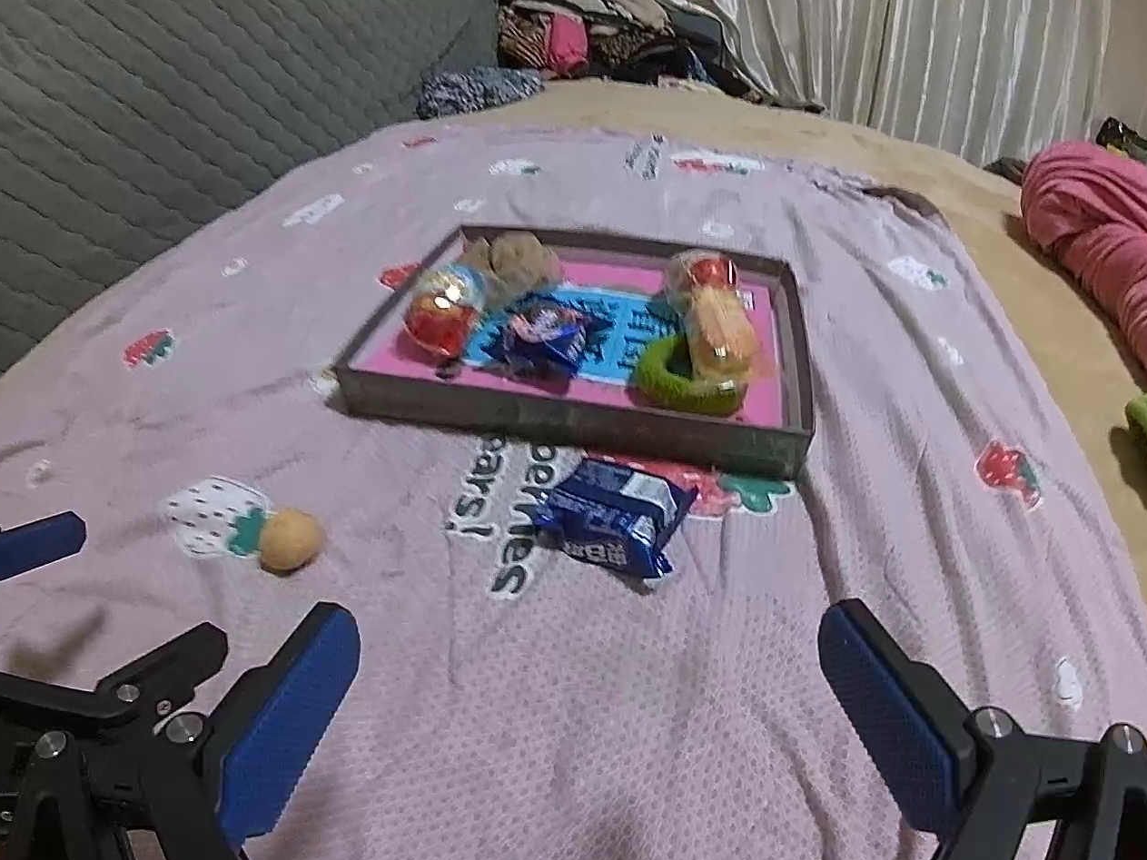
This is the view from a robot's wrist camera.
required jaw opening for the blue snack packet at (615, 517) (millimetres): 61
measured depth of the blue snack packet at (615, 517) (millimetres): 252
